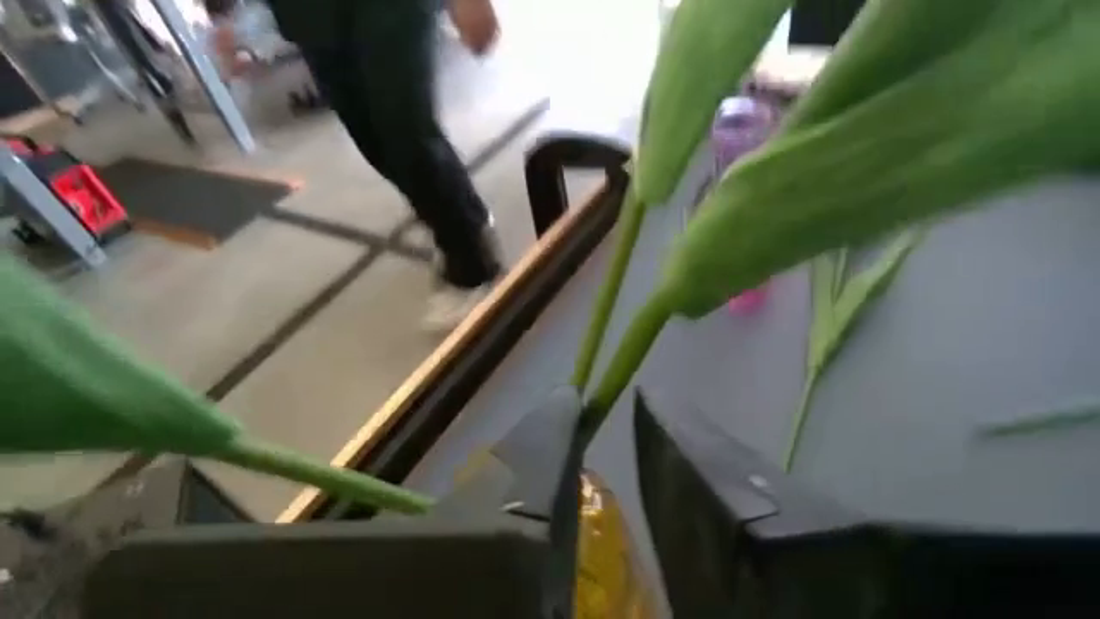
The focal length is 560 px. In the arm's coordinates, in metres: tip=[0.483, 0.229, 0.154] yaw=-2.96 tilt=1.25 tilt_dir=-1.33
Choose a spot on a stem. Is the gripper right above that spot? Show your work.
Stem: at (258, 456)
Spot straight below the gripper: (635, 580)
Offset right in the picture ≈ -0.054 m
Offset up in the picture ≈ -0.019 m, ignoring height (the point only appears above the landing spot because of the viewpoint)
Picture right, in the arm's axes = (cos(yaw), sin(yaw)) = (cos(-2.96), sin(-2.96)) = (-0.984, -0.181)
Picture up, in the arm's axes = (-sin(yaw), cos(yaw)) = (0.181, -0.984)
Move = offset right · picture right + offset up · picture up = -0.054 · (-0.984, -0.181) + (-0.019) · (0.181, -0.984) = (0.050, 0.028) m
Goal = tip + move = (0.483, 0.229) + (0.050, 0.028) = (0.533, 0.257) m
Distance to move = √(0.050² + 0.028²) = 0.057 m
Lined up (within 0.02 m)? 0.057 ≥ 0.02, so no
